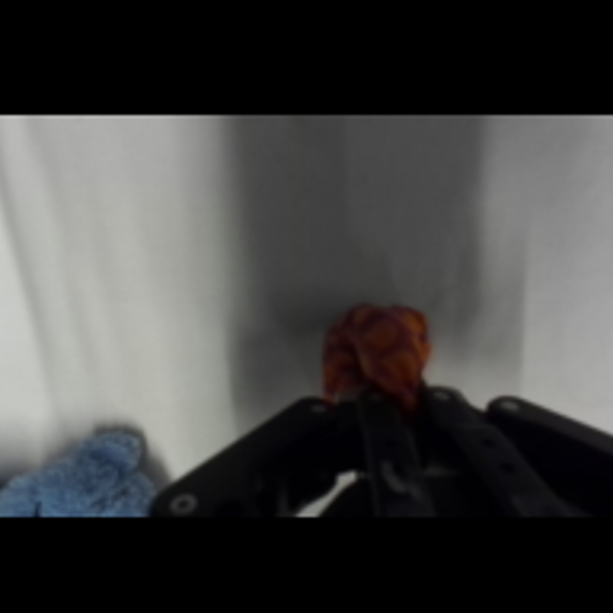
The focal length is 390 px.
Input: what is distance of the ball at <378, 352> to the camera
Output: Around 0.127 m.
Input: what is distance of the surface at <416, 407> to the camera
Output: Around 0.119 m.
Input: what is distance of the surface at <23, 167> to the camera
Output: Around 0.165 m.
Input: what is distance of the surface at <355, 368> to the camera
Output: Around 0.138 m.
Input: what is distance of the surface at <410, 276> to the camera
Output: Around 0.170 m.
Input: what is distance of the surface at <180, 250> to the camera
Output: Around 0.170 m.
